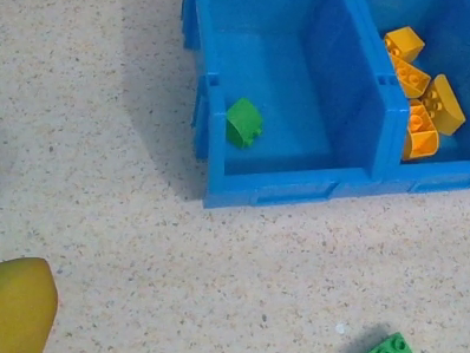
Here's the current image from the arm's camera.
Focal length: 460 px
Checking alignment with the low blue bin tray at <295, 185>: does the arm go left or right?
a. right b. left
a. right

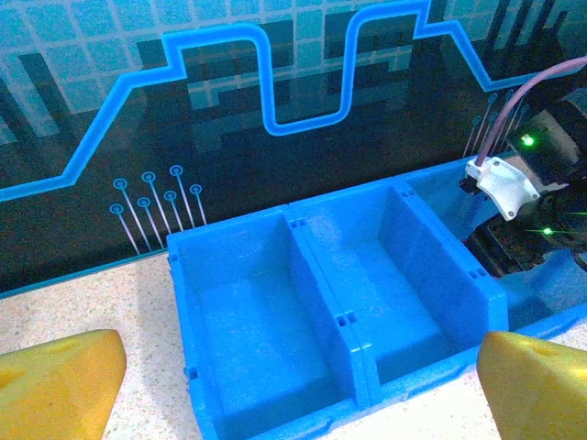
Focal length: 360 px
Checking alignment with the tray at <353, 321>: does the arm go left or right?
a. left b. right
b. right

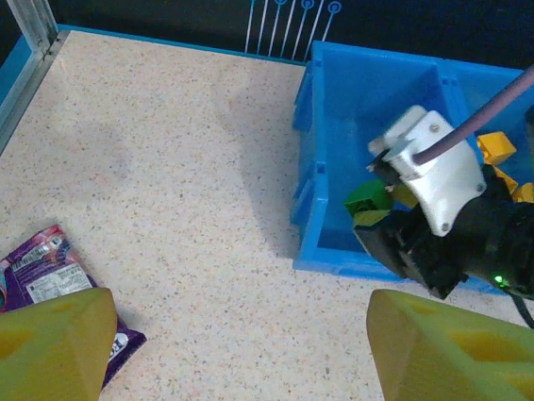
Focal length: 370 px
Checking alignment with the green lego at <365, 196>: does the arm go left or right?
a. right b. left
a. right

